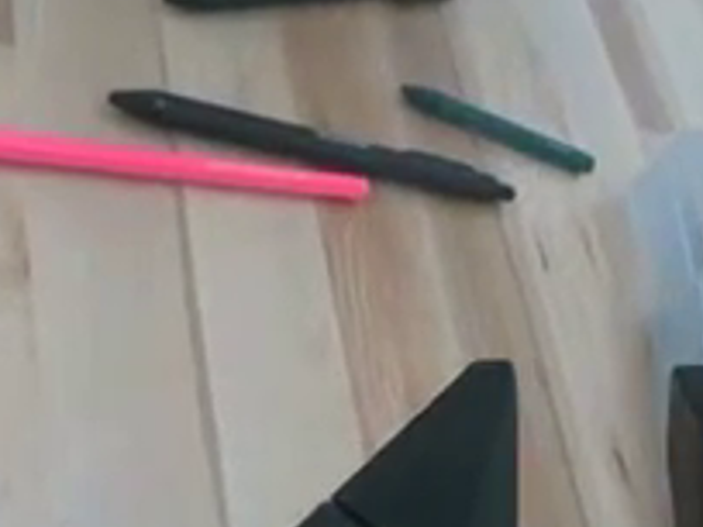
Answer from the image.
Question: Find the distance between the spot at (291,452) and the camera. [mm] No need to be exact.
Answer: The depth is 293 mm.

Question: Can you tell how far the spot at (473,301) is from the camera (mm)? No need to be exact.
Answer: About 360 mm from the camera.

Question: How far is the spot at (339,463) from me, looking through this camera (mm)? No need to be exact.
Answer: It's roughly 301 mm from the lens.

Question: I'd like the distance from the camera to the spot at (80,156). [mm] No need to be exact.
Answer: It's roughly 296 mm from the lens.

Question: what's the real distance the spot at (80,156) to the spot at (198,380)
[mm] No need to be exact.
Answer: Approximately 65 mm.

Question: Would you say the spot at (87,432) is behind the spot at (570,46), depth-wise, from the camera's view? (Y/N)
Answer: N.

